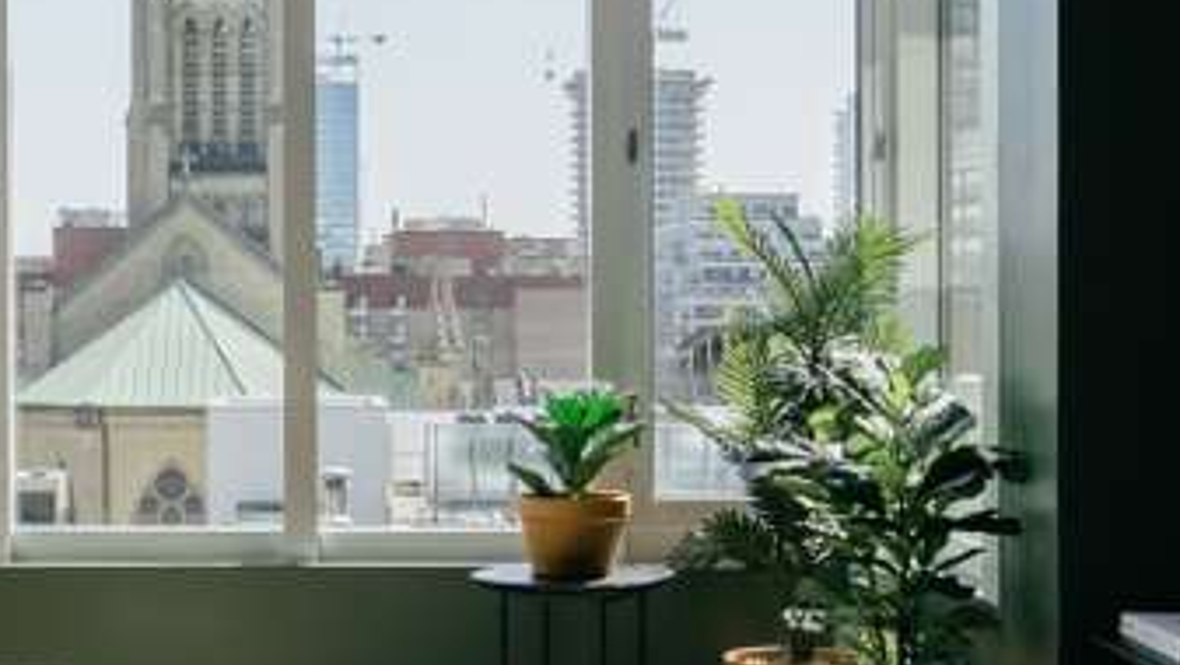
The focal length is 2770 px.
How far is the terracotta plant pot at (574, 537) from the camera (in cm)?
543.0
